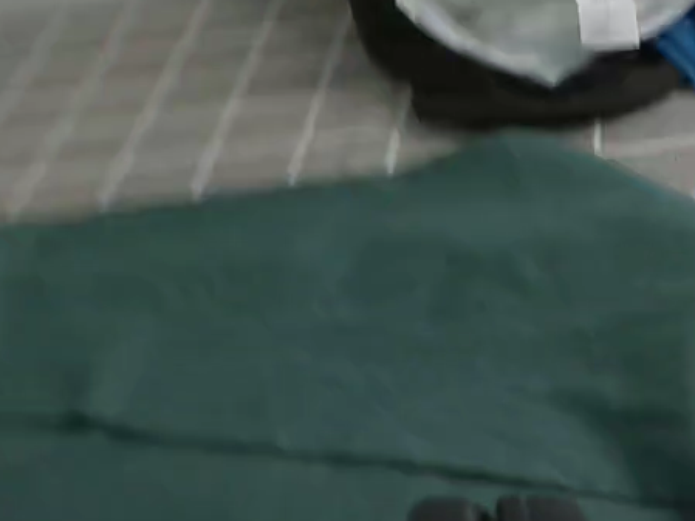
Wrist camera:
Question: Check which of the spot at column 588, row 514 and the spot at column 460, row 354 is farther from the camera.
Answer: spot at column 460, row 354

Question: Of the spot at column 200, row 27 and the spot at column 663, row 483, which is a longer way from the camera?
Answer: spot at column 200, row 27

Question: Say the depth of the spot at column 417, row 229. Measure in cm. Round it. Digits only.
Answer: 57

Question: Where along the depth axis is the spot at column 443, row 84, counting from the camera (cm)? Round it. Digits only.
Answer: 64

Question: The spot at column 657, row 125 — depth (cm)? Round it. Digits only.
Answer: 60

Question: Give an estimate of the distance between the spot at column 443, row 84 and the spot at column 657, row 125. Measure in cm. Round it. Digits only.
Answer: 10

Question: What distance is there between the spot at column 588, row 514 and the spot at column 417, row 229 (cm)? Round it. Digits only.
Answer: 16

